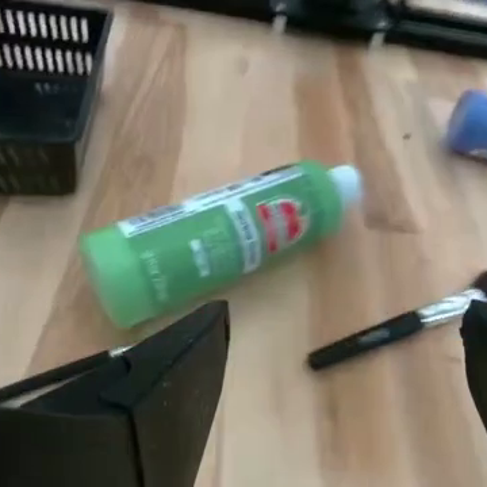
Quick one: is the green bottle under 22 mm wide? no
